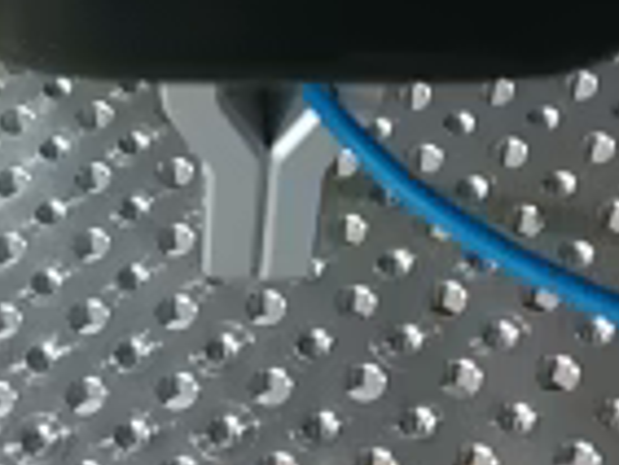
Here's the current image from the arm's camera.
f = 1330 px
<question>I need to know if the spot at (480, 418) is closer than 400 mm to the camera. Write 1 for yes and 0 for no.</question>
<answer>1</answer>
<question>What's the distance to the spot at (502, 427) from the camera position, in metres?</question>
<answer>approx. 0.287 m</answer>
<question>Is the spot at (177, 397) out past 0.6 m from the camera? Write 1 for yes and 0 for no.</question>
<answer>0</answer>
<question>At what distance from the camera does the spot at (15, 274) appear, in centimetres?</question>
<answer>approx. 30.5 cm</answer>
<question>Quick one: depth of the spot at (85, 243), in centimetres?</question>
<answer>approx. 31.2 cm</answer>
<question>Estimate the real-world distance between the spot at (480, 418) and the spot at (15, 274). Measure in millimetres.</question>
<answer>approx. 109 mm</answer>
